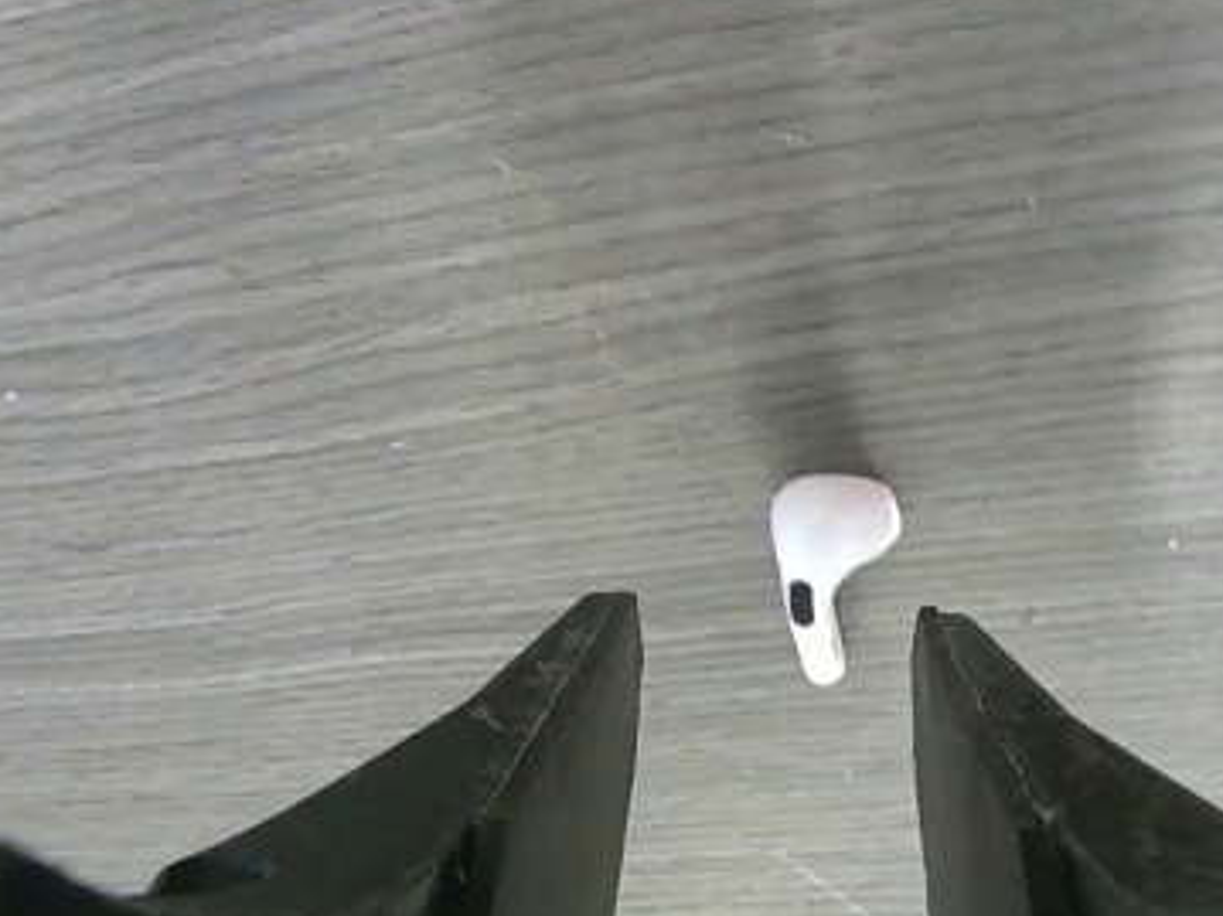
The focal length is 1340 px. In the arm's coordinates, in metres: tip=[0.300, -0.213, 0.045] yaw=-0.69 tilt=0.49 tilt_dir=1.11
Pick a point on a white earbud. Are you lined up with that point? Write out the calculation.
White earbud: pixel (836, 522)
Going straight down, the gripper lands at: (793, 531)
Error right in the picture: about 0.006 m
Error up in the picture: about 0.001 m
Picture right, in the arm's axes = (cos(yaw), sin(yaw)) = (cos(-0.69), sin(-0.69)) = (0.771, -0.637)
Picture up, in the arm's axes = (-sin(yaw), cos(yaw)) = (0.637, 0.771)
Move = error right * picture right + error up * picture up = 0.006 * (0.771, -0.637) + 0.001 * (0.637, 0.771) = (0.005, -0.003) m
New position = tip + move = (0.300, -0.213) + (0.005, -0.003) = (0.305, -0.216) m
Distance to move = sqrt(0.005^2 + (-0.003)^2) = 0.006 m
Lined up (within 0.02 m)? 0.006 < 0.02, so yes
